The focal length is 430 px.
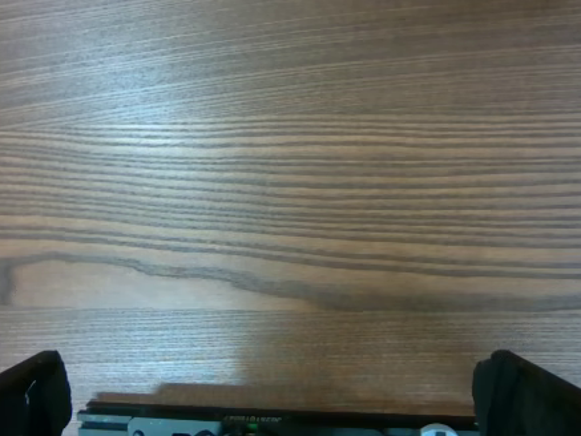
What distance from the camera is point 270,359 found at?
1.122ft

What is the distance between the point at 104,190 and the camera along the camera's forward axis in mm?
345

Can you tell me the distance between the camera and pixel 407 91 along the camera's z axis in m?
0.313

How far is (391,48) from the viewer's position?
1.022ft

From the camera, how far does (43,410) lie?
8.4 centimetres

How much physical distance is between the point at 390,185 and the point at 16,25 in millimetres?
323

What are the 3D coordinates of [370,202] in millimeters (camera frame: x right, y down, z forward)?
(59, -11, 323)

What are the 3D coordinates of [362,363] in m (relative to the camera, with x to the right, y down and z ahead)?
(0.055, 0.113, 0.334)

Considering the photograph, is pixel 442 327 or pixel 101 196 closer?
pixel 442 327

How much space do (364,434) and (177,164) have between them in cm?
24.6

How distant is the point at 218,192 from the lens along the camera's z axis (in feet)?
1.098

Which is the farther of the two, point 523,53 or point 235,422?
point 235,422

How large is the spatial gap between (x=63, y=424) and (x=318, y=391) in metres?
0.273

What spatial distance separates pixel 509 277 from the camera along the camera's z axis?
0.316 m

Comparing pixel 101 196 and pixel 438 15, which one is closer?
pixel 438 15

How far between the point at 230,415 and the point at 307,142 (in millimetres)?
226

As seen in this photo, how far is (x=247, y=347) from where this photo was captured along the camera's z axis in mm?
343
